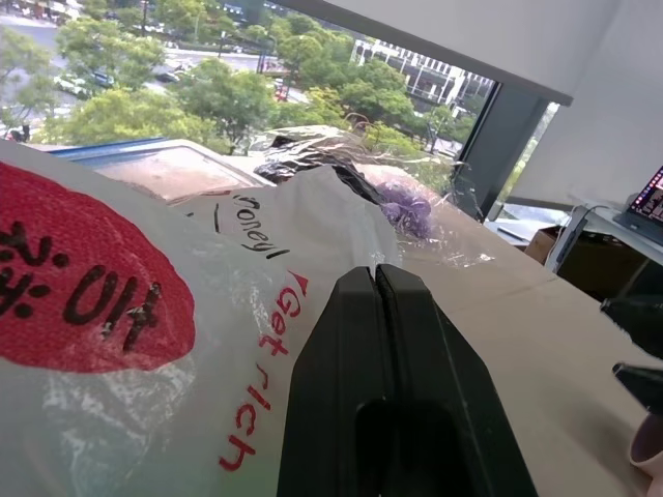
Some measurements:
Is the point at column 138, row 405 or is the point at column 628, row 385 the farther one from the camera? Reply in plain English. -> It would be the point at column 628, row 385.
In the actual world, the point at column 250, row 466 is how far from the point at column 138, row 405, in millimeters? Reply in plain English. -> About 21 millimetres apart.
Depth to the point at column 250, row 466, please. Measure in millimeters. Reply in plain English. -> The point at column 250, row 466 sits about 69 millimetres away.
